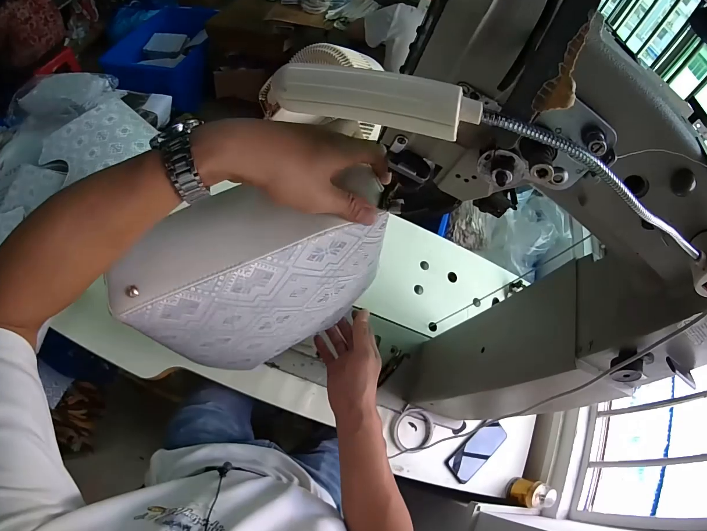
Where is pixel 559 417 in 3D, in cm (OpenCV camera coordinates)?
(52.7, 35.2, 72.4)

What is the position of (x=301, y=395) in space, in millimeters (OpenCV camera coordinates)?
(-98, 251, 657)

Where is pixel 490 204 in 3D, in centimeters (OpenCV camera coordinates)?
(12.3, -5.6, 30.3)

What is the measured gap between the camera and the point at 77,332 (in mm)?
903

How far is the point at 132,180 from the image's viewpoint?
0.617 feet

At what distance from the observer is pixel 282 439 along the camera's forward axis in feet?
3.724

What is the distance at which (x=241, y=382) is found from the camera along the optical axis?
0.643 m

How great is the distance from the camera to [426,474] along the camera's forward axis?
0.655 meters

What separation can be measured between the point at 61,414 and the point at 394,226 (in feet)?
4.224

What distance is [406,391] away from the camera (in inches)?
28.29

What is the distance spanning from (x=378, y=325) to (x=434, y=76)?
648mm

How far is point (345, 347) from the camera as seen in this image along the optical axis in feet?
1.812

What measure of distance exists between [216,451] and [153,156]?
0.520 m

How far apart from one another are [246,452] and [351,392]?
0.839 feet

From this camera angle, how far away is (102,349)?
3.173ft

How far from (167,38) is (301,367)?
2079mm

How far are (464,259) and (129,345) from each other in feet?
3.580

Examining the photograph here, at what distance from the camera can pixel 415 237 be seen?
2.875ft
